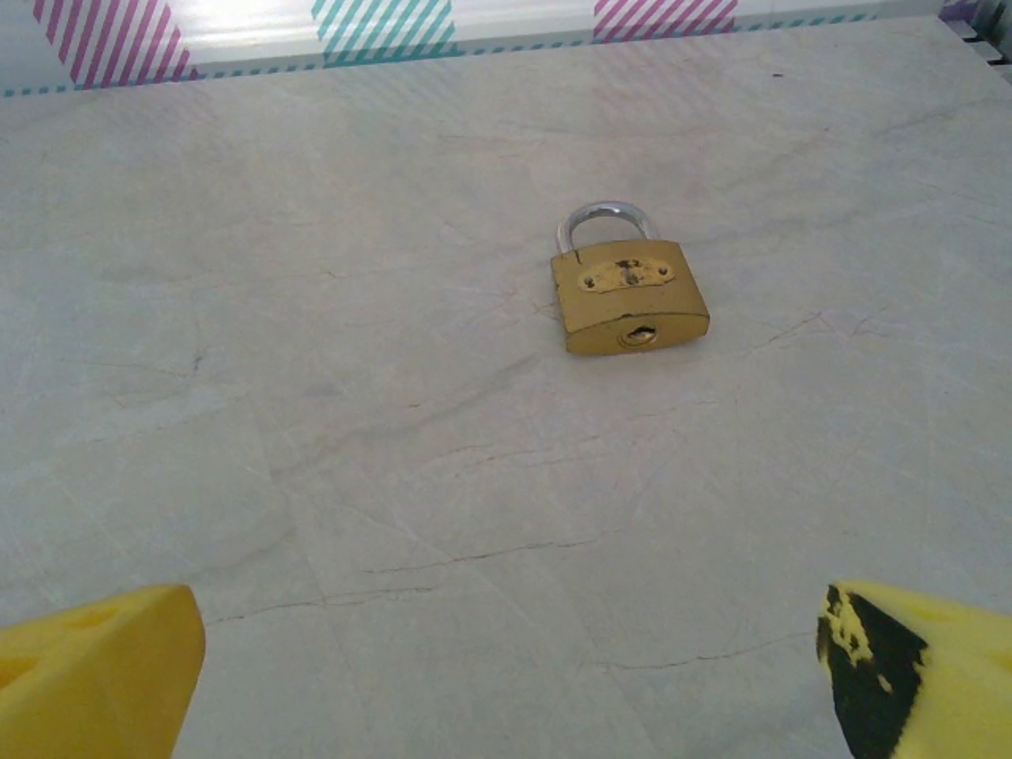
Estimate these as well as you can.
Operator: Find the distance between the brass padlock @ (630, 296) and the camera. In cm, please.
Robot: Its depth is about 21.1 centimetres.
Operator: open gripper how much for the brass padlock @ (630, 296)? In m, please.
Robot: Somewhere near 0.046 metres.
